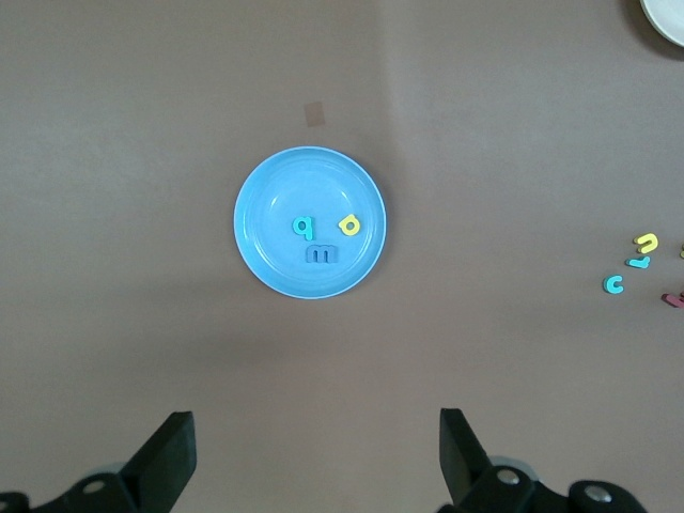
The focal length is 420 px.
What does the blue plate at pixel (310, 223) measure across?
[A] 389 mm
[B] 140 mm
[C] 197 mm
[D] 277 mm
[C]
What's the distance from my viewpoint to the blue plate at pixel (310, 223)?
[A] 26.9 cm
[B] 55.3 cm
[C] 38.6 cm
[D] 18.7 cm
[B]
